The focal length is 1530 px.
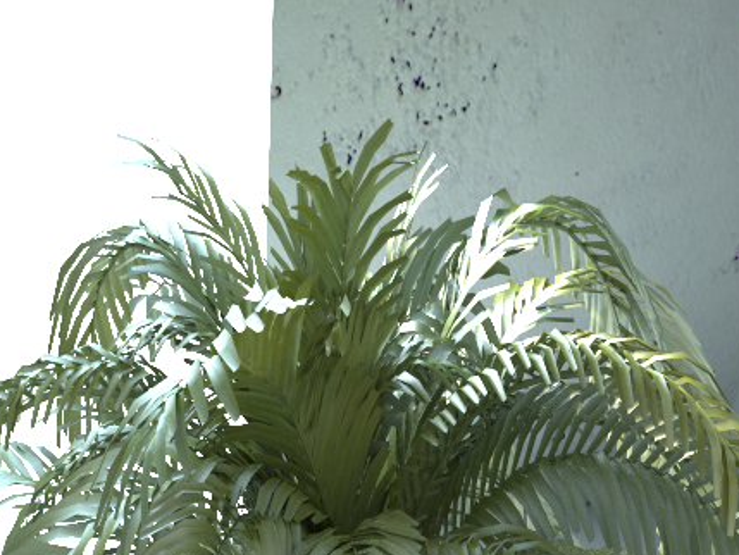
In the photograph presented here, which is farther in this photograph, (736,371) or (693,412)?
(736,371)

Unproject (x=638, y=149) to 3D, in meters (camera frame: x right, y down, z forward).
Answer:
(0.43, -0.20, 2.54)

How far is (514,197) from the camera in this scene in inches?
101

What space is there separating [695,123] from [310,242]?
129cm

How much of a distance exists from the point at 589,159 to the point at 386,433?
1091mm

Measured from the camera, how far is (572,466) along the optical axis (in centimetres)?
139

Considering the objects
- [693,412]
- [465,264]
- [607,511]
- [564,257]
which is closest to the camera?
[693,412]

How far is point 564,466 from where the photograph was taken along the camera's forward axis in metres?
1.39

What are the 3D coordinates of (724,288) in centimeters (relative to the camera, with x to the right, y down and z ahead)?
(63, 2, 283)

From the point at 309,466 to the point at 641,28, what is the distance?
3.84 ft

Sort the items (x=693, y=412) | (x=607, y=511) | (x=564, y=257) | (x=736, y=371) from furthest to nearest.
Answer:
(x=736, y=371)
(x=564, y=257)
(x=607, y=511)
(x=693, y=412)

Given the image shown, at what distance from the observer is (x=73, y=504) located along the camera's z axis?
1299 millimetres

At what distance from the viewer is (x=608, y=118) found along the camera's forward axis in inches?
97.8

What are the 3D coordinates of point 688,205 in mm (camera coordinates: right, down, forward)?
(531, -115, 2658)

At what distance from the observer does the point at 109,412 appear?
1.62m

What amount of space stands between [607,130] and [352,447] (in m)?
1.18

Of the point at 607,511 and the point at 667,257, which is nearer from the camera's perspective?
the point at 607,511

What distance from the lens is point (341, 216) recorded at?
4.43 feet

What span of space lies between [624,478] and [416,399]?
0.28 meters

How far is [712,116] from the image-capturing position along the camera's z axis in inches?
99.5

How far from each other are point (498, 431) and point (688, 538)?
8.1 inches

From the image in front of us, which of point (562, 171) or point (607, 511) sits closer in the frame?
point (607, 511)

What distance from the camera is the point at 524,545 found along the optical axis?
4.45ft
